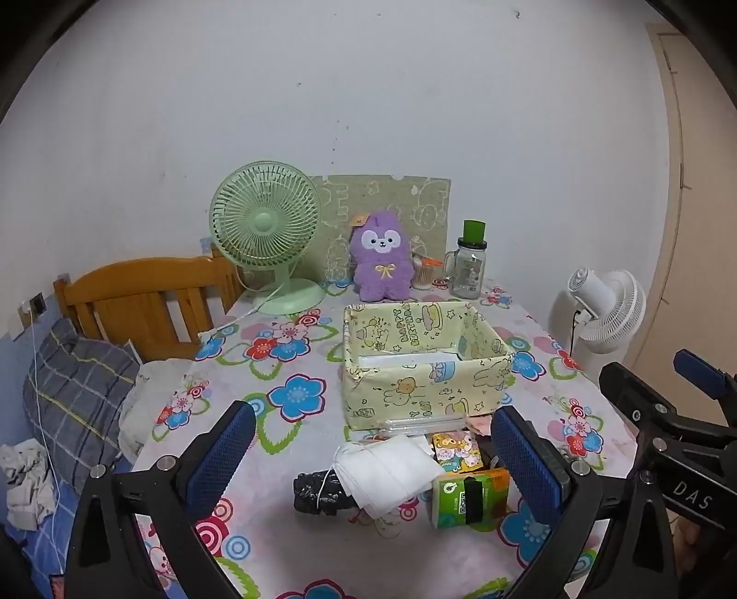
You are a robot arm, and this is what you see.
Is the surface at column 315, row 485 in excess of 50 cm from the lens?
nope
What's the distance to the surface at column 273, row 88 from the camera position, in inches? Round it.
Estimated at 19 in.
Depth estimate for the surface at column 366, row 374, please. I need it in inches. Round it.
The depth is 11 in.
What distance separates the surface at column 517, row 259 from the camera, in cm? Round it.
That's 76 cm.
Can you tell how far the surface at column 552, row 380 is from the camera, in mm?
Depth: 395 mm.
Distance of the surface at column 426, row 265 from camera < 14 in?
nope
